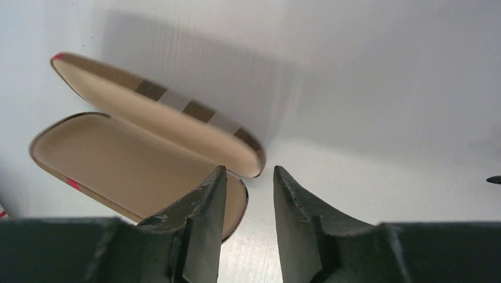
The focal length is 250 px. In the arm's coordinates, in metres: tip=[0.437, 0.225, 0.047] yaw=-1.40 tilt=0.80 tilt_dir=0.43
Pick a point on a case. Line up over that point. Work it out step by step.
Case: at (118, 147)
Where the gripper would land: (252, 168)
Offset right in the image: about -0.103 m
Offset up in the image: about 0.009 m
Image right, in the arm's axes = (cos(yaw), sin(yaw)) = (cos(-1.40), sin(-1.40)) = (0.170, -0.985)
Image up, in the arm's axes = (-sin(yaw), cos(yaw)) = (0.985, 0.170)
Move = offset right * image right + offset up * image up = -0.103 * (0.170, -0.985) + 0.009 * (0.985, 0.170) = (-0.009, 0.103) m
New position = tip + move = (0.437, 0.225) + (-0.009, 0.103) = (0.428, 0.328) m
Length of the move = sqrt((-0.009)^2 + 0.103^2) = 0.103 m
Lined up to begin with (within 0.02 m)? 0.103 >= 0.02, so no
